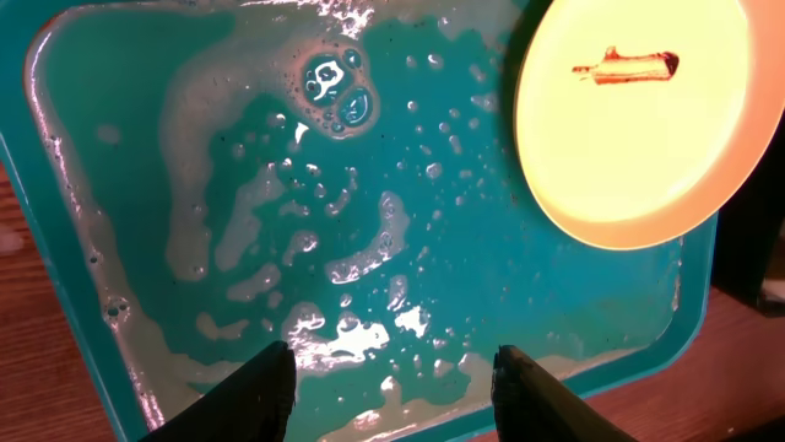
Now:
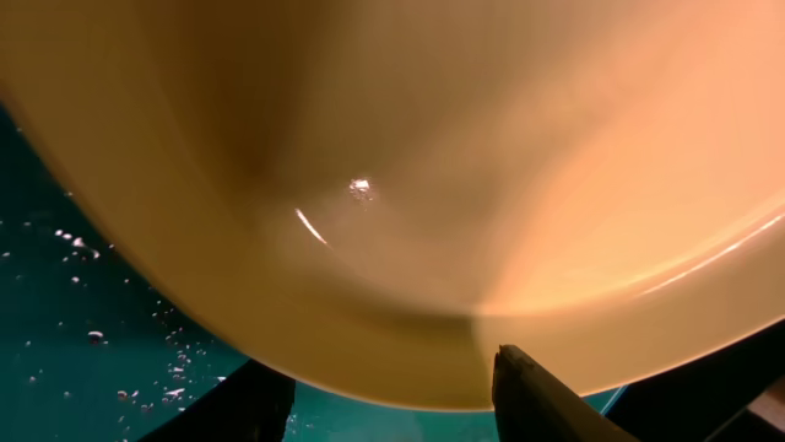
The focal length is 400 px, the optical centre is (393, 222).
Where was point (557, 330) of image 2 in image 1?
[657, 214]
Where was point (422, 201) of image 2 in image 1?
[589, 174]
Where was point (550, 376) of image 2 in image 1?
on the gripper
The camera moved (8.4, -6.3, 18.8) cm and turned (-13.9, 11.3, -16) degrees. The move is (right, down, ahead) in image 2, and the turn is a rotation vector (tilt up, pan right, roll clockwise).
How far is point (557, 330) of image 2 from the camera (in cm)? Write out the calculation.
In image 1: (657, 214)
Lens distortion: small
With the camera's turn undone = (657, 214) rotated by (13.9, -11.3, 16) degrees = (564, 179)
Shift in y = 179 - 330 = -151 px
Pixels from centre = 179 - 222 = -43 px
Depth = (focal length * move down - pixels from centre * move ahead) / shift = (400 * (-6.3) - (-43) * 18.8) / (-151) = (-2520 - (-808.4)) / (-151) = -1711.6 / (-151) = 11.3 cm
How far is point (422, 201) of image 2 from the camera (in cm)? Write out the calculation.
In image 1: (589, 174)
Lens distortion: small
With the camera's turn undone = (589, 174) rotated by (13.9, -11.3, 16) degrees = (524, 124)
Shift in x = 524 - 422 = 102 px
Pixels from centre = 524 - 393 = 131 px
Depth = (focal length * move right - pixels from centre * move ahead) / shift = (400 * 8.4 - 131 * 18.8) / 102 = (3360 - 2462.8) / 102 = 897.2 / 102 = 8.8 cm
